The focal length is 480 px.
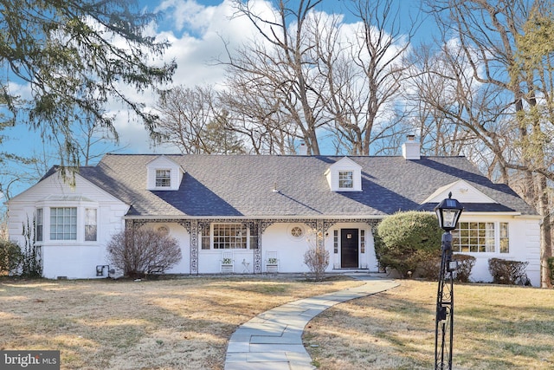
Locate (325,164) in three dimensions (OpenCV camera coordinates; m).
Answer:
(2.20, -0.95, 21.88)

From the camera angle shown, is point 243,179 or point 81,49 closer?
point 81,49

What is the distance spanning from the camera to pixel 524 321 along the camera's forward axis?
978cm

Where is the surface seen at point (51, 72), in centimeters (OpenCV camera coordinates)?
(-455, -227, 964)

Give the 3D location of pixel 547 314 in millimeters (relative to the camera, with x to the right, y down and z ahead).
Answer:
(5965, 2863, 10547)

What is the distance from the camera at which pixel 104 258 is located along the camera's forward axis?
685 inches

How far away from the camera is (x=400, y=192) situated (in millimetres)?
19781

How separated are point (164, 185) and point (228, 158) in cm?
369

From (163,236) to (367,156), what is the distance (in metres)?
10.4

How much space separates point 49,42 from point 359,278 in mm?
11771

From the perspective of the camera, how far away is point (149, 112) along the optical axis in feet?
37.6

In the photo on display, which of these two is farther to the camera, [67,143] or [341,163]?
[341,163]

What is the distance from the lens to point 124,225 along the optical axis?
1769 cm

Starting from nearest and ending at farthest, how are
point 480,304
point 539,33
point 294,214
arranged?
point 480,304
point 539,33
point 294,214

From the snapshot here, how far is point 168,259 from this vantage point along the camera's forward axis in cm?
1659

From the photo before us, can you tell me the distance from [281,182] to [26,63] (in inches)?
498

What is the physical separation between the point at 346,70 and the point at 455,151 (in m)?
8.17

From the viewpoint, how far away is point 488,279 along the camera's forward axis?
1767 centimetres

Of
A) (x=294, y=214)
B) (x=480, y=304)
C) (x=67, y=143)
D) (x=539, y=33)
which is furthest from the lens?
(x=294, y=214)

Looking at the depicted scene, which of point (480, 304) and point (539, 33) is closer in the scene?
point (480, 304)

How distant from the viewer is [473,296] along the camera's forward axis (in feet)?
41.5

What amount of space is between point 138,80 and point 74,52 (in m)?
1.38

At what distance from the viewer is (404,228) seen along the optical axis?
52.7 ft
